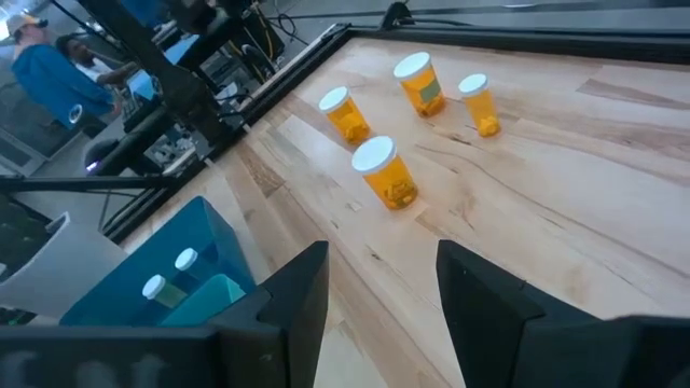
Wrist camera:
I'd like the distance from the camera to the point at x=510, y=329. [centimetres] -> 6.5 cm
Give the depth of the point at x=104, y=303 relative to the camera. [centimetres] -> 49.3 cm
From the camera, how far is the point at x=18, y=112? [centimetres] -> 405.4 cm
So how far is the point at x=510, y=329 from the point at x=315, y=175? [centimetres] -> 44.4 cm
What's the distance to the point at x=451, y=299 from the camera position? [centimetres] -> 9.3 cm
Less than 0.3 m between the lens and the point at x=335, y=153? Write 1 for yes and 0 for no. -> 0
